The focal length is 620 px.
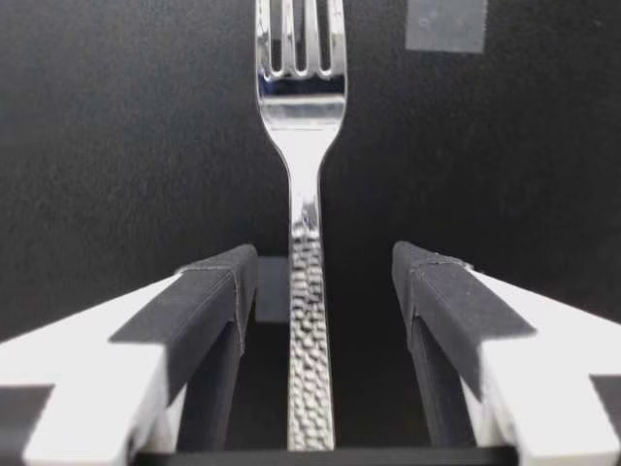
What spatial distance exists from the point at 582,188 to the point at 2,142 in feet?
0.51

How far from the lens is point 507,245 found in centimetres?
16.8

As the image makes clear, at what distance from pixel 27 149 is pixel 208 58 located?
0.05 meters

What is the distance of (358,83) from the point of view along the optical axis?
0.16 metres

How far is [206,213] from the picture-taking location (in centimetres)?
16.6

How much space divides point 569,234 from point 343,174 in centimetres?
6.4

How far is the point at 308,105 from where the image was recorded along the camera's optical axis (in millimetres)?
164

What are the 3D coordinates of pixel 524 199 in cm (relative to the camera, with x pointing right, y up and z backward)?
(5.3, 0.8, -16.8)

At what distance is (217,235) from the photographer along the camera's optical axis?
6.54 inches

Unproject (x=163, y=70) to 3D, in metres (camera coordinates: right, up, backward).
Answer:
(-0.044, 0.042, -0.163)

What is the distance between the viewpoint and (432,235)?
16.8 centimetres

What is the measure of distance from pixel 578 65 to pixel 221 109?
0.314 feet

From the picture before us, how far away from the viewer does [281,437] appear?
170 millimetres

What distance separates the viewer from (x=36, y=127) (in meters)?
0.16

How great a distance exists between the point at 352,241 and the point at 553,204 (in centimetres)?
5.5

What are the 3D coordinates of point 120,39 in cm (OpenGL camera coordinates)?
(-5.5, 5.0, -16.2)

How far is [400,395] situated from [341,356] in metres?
0.02

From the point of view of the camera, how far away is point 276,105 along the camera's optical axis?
0.16 meters
